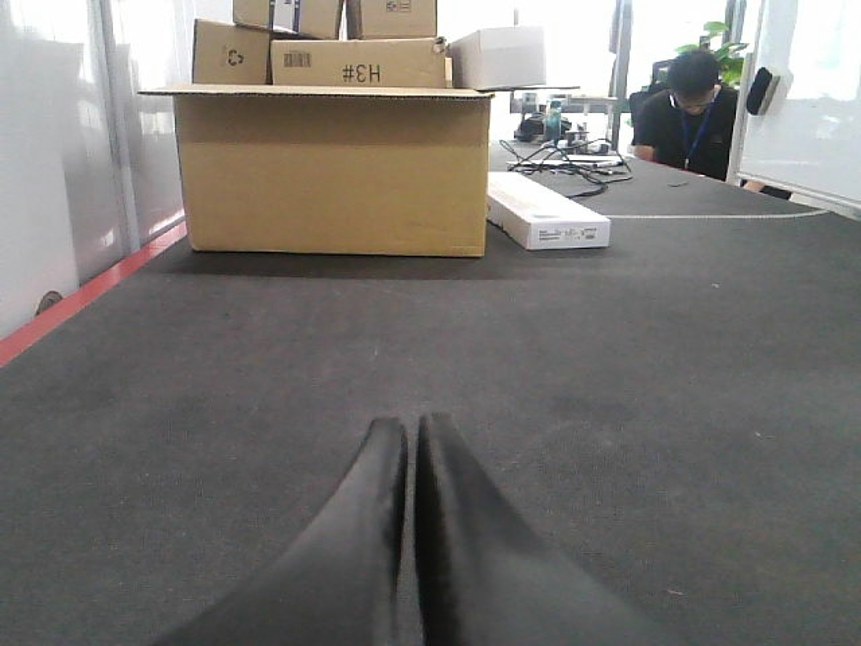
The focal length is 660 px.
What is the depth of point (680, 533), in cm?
39.4
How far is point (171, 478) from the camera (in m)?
0.443
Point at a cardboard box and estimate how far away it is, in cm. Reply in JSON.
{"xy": [293, 168], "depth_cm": 95.3}
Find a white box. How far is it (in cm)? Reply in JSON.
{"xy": [501, 57], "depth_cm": 84.8}
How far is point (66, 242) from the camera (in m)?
0.862
